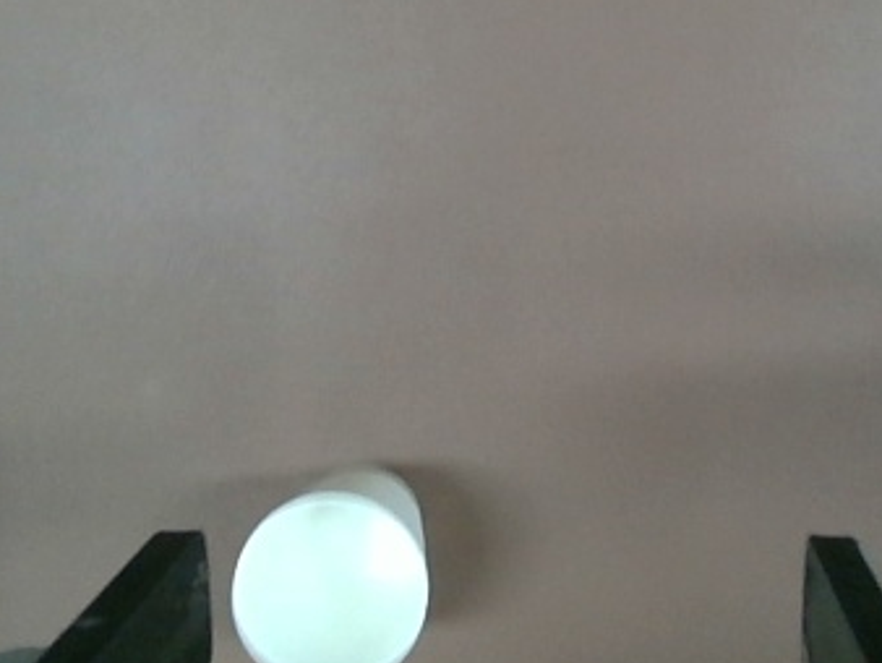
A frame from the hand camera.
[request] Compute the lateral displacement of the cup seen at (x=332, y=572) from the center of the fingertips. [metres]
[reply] left 0.083
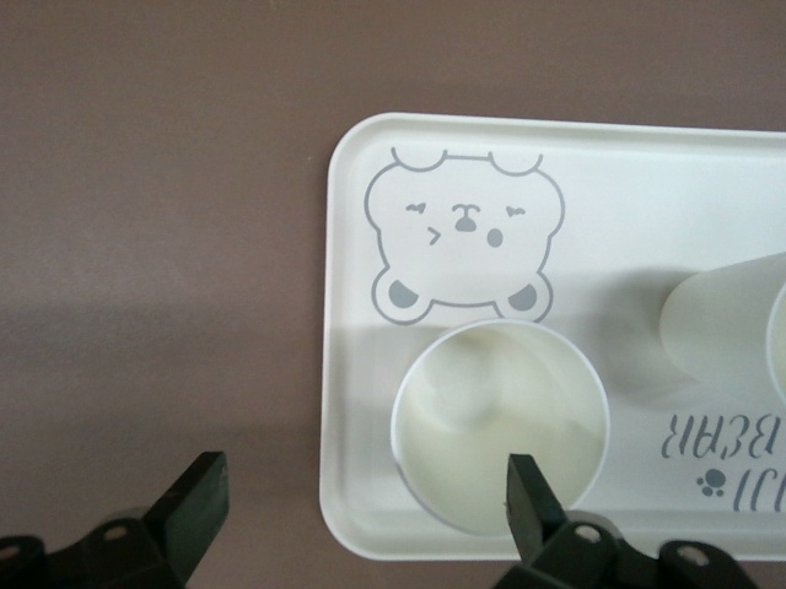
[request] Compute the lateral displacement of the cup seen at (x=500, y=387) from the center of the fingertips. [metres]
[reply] right 0.064
